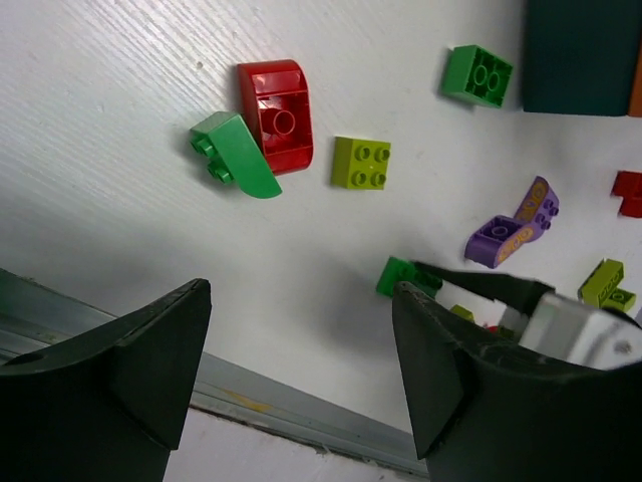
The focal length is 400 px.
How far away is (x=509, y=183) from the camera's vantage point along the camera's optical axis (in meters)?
0.371

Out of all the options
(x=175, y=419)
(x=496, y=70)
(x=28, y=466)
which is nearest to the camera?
(x=28, y=466)

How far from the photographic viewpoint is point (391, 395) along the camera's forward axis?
0.379 m

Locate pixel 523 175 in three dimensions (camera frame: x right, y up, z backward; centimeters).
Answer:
(20.3, 6.7, -37.9)

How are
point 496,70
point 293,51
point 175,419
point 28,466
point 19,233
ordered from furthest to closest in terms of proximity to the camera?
1. point 496,70
2. point 293,51
3. point 19,233
4. point 175,419
5. point 28,466

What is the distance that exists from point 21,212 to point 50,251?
2.2 cm

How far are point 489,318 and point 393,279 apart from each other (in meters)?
0.178

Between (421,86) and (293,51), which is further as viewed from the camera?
(421,86)

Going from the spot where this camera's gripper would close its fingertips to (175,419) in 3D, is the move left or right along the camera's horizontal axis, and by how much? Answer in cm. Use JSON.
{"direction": "left", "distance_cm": 3.5}

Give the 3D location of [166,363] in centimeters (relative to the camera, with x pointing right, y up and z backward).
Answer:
(-4.0, -3.2, -10.6)

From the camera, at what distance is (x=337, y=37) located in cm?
23.6

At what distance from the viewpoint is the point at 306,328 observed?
29.6 centimetres

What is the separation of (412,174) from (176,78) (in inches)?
7.16

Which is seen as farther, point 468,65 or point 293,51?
point 468,65

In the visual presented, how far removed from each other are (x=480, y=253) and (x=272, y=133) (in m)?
0.234

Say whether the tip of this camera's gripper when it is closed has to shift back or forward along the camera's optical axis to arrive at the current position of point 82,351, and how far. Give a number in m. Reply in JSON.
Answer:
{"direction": "back", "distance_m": 0.071}

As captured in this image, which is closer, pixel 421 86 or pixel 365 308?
pixel 421 86

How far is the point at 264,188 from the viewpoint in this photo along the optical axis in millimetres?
209

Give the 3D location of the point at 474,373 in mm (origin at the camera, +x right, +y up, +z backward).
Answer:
(30, -24, -72)

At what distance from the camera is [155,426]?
0.326 ft

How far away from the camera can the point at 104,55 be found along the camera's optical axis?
0.179m

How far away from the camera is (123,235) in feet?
0.684

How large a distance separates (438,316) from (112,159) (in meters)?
0.172

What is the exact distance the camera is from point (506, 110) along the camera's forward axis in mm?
336

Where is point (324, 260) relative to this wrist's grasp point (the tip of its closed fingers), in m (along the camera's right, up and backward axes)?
(0.013, 0.005, -0.135)

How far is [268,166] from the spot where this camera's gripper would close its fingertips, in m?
0.083
